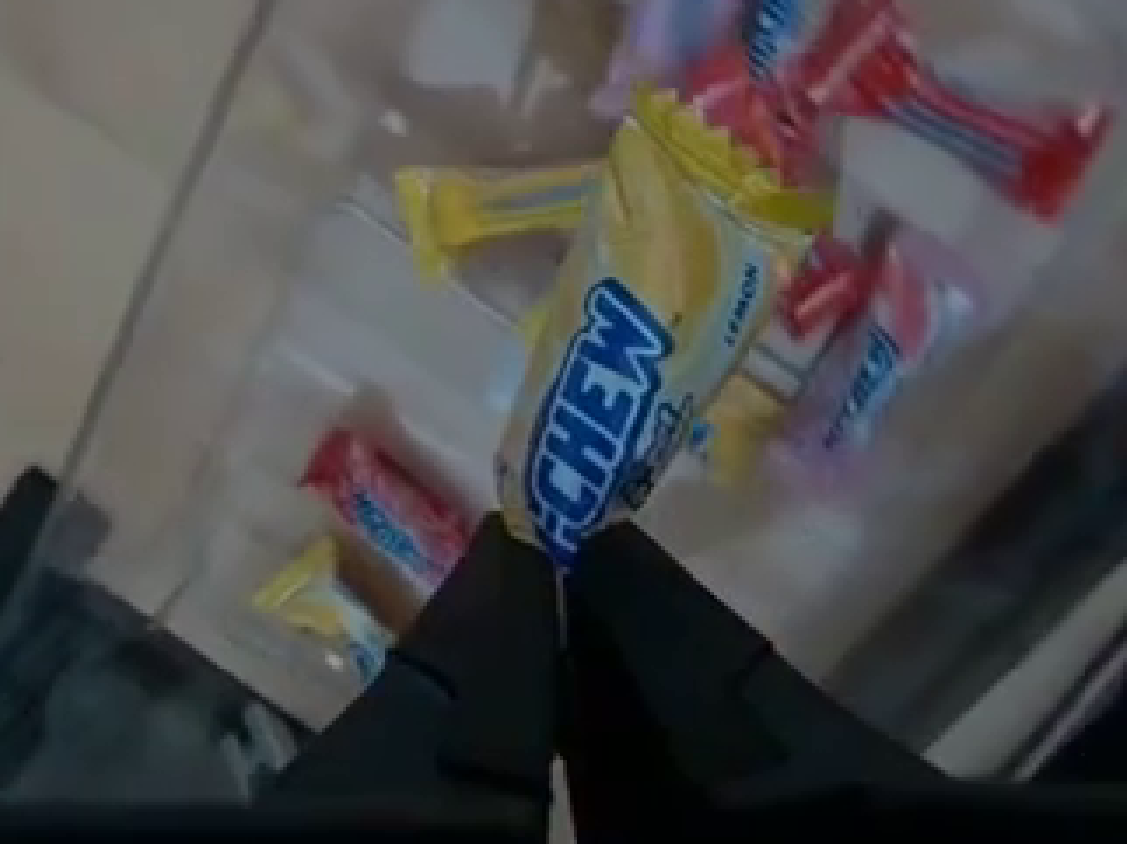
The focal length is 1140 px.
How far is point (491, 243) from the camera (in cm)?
24.9
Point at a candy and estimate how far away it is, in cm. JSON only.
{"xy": [393, 509], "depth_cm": 27.3}
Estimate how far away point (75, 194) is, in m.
0.27
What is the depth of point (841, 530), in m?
0.27
